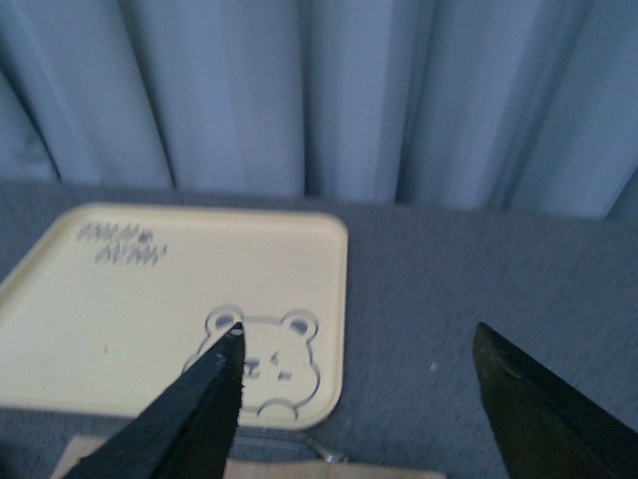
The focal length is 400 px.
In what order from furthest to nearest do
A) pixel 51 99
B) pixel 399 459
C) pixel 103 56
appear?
pixel 51 99, pixel 103 56, pixel 399 459

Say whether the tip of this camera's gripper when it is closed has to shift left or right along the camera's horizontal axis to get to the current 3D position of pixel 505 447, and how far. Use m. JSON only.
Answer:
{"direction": "right", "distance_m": 0.033}

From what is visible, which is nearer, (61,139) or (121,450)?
(121,450)

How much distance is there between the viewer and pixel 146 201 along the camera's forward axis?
48.7cm

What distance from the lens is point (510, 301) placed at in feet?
1.296

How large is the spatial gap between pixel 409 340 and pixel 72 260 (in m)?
0.380

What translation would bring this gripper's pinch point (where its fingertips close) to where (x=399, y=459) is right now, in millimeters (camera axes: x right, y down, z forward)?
(48, 129, 177)

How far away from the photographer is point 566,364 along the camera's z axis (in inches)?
13.29

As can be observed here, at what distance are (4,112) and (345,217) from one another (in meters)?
0.404

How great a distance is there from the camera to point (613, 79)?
0.382 m

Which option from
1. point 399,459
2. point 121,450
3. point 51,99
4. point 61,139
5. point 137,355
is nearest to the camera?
point 121,450

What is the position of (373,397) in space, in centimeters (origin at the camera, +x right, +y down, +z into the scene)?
(4.3, 12.2, 31.5)

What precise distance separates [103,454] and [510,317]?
387mm

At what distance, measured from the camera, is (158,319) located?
379 mm

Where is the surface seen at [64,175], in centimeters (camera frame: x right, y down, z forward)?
(-32.1, -8.7, 49.4)

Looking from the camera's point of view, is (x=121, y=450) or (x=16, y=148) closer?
(x=121, y=450)

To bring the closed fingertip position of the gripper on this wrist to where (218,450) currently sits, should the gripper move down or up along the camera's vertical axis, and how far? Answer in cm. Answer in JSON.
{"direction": "down", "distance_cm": 2.0}

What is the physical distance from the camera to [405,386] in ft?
1.056

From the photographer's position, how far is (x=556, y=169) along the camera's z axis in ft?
1.479

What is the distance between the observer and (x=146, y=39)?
38.5cm

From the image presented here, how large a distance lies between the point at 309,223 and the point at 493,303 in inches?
8.77

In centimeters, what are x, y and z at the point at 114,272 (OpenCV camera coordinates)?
(-22.5, 3.1, 43.3)

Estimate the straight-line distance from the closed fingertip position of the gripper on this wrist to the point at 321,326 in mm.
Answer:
272

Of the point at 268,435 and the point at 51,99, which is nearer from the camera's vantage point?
the point at 268,435

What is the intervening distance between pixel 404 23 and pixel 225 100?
7.20 inches

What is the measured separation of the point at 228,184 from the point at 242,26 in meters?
0.173

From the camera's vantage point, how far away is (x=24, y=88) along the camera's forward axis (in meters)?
0.432
